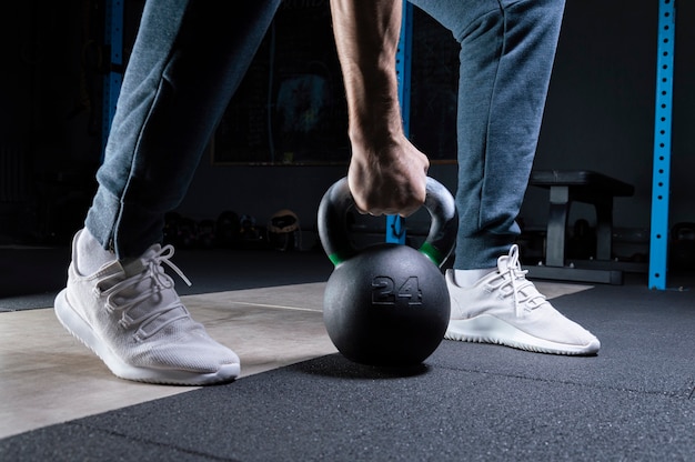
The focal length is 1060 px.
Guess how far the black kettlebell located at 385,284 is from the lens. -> 1501 millimetres.
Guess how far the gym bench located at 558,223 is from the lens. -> 3979 millimetres.
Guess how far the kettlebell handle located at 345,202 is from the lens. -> 1505 millimetres.
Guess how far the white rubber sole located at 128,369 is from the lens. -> 1448 millimetres.
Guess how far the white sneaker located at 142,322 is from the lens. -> 1463 millimetres.
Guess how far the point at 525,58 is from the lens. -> 1815 millimetres.
